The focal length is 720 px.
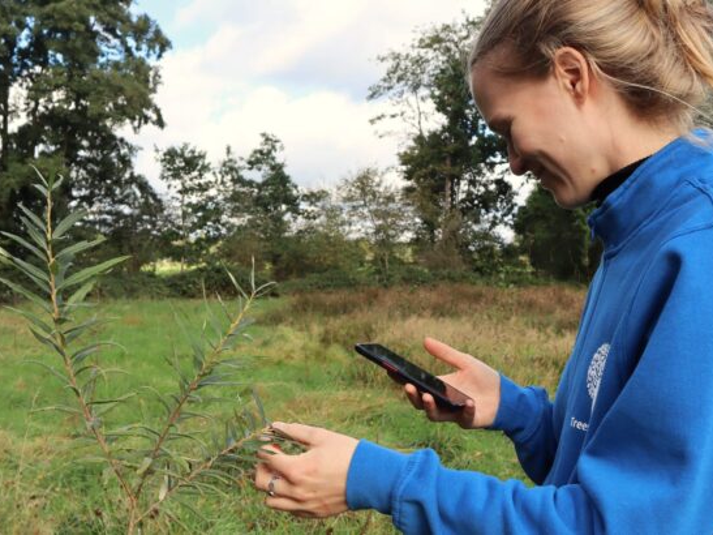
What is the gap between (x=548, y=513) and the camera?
84cm

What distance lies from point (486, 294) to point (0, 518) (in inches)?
551

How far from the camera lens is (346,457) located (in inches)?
38.7

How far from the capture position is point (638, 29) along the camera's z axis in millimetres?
1034

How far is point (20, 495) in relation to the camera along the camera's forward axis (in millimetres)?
2802

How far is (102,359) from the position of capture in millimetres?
8640

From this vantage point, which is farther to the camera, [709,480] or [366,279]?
[366,279]

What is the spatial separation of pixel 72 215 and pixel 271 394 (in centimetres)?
630

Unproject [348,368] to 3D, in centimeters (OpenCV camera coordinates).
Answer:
(-9, 115, 818)

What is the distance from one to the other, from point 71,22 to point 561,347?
2242 cm

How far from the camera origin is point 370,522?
10.1ft

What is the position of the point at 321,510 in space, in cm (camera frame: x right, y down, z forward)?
(-5, 34, 101)

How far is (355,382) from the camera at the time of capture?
765 centimetres

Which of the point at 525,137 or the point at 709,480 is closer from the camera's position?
the point at 709,480

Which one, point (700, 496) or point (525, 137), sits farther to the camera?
point (525, 137)

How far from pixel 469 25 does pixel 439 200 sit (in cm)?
733

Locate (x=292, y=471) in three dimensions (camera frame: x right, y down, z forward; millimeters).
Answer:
(-90, 287, 1005)

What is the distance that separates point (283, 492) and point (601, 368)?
1.57ft

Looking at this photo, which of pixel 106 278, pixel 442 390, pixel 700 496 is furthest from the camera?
pixel 106 278

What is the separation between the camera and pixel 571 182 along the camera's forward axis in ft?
3.59

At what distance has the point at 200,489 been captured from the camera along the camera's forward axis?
3.36 ft

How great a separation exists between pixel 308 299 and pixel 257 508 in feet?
39.2

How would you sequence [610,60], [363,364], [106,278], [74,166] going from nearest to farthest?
[610,60]
[363,364]
[106,278]
[74,166]
